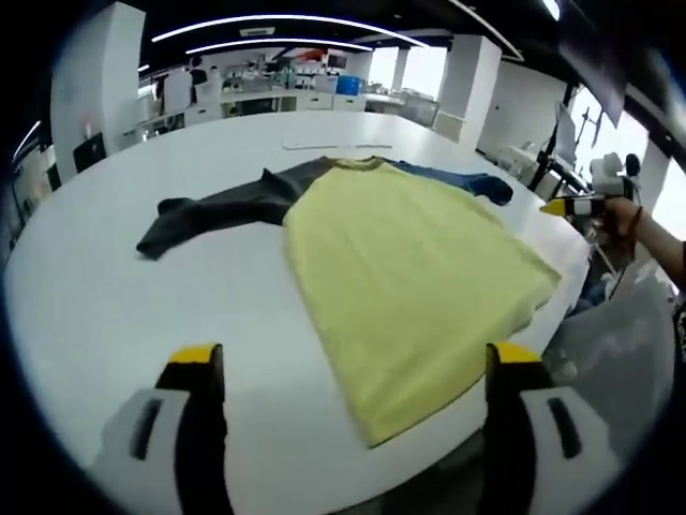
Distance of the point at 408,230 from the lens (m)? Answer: About 0.29 m.
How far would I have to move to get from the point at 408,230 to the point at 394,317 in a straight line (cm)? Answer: 14 cm or so.
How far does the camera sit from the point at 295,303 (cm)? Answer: 19 cm from the camera.
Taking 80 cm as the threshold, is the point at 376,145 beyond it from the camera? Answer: No
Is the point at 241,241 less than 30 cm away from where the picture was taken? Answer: Yes
